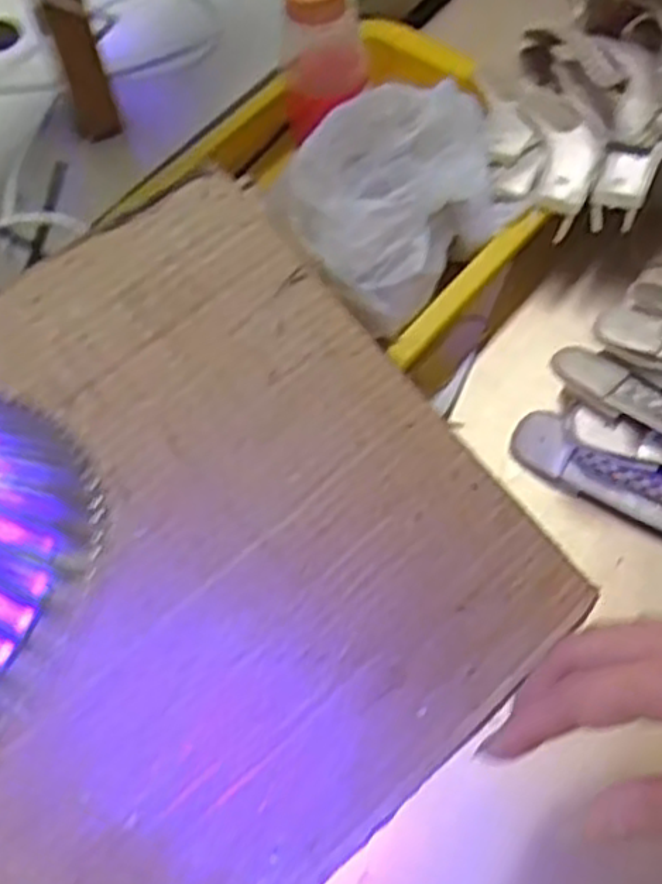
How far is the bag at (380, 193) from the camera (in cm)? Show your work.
Endpoints: (318, 269), (482, 106)
True span ~ 12.6 cm
Span in the image = sqrt((482 - 318)**2 + (269 - 106)**2) = 231 px
Focal length ~ 910 px
Depth = focal length * true span / span in the image = 910 * 12.6 / 231 = 49.6 cm
